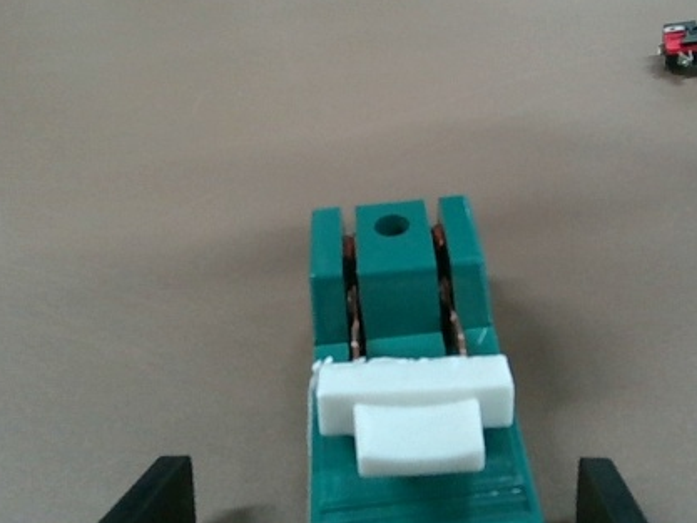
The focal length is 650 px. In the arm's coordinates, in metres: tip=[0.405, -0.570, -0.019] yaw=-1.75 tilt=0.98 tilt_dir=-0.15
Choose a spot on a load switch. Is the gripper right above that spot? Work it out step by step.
Load switch: at (427, 512)
Spot straight below the gripper: (384, 496)
Error right in the picture ≈ 0.013 m
Error up in the picture ≈ -0.025 m
Picture right, in the arm's axes = (cos(yaw), sin(yaw)) = (cos(-1.75), sin(-1.75)) = (-0.178, -0.984)
Picture up, in the arm's axes = (-sin(yaw), cos(yaw)) = (0.984, -0.178)
Move = error right × picture right + error up × picture up = 0.013 × (-0.178, -0.984) + (-0.025) × (0.984, -0.178) = (-0.027, -0.008) m
Target = tip + move = (0.405, -0.570) + (-0.027, -0.008) = (0.378, -0.578) m
Length of the move = √((-0.027)² + (-0.008)²) = 0.028 m
Lined up (within 0.02 m)? 0.028 ≥ 0.02, so no
